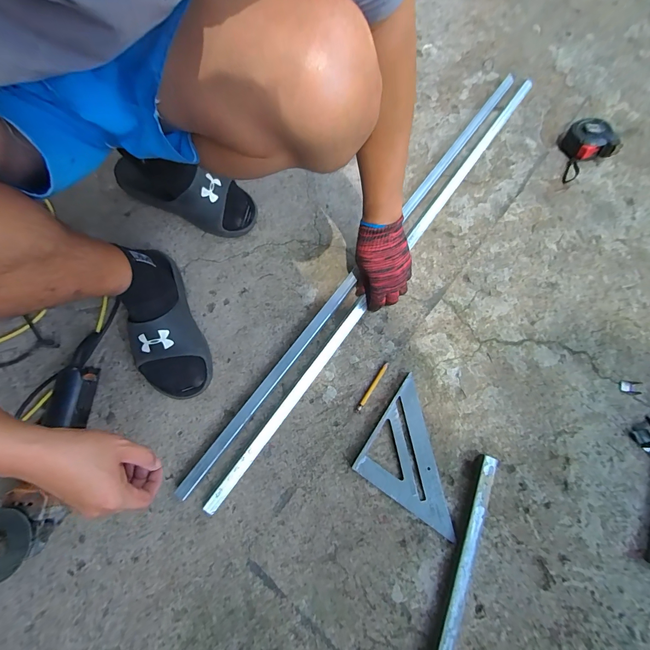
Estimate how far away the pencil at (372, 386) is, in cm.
54.7
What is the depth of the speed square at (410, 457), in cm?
50.6
